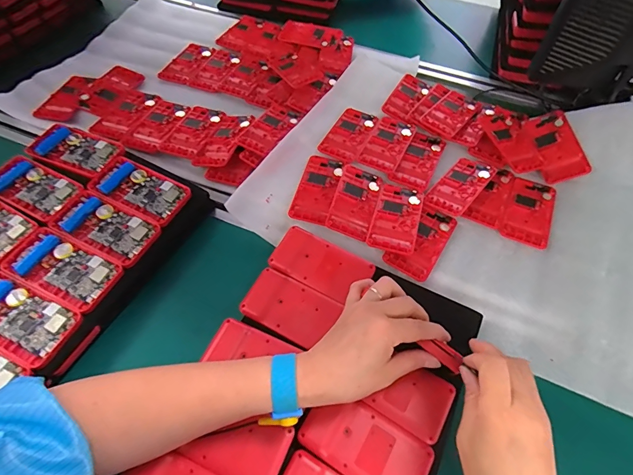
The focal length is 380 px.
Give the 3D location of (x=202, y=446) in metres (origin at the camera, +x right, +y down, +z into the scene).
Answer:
(-0.104, 0.192, 0.368)

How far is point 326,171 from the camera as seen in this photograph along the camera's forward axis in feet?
1.804

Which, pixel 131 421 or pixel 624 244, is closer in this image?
pixel 131 421

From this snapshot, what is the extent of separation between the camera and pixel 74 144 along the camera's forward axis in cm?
52.6

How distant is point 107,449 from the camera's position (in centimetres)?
30.6

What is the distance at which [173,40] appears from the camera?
0.767m

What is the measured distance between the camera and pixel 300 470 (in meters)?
0.358

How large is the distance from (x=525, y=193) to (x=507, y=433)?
0.378 metres

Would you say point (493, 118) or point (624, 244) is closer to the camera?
point (624, 244)

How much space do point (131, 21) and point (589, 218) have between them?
35.11 inches

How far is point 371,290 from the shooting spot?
382 millimetres

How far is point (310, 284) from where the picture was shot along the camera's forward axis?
17.65 inches

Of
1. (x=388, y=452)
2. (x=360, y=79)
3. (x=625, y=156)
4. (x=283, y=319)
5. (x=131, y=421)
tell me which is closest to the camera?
(x=131, y=421)

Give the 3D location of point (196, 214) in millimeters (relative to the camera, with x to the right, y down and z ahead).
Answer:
(-160, -32, 514)

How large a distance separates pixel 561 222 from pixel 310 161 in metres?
0.368

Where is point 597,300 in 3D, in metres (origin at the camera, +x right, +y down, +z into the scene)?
(0.335, 0.074, 0.437)

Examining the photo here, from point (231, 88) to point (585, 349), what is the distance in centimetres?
63.6

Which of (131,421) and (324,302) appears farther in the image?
(324,302)

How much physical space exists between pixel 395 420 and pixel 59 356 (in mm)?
344

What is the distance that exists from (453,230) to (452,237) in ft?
0.043

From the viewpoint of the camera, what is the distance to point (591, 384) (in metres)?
0.388

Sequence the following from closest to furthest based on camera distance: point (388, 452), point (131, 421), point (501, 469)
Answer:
1. point (501, 469)
2. point (131, 421)
3. point (388, 452)

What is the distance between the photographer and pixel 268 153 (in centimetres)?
55.0
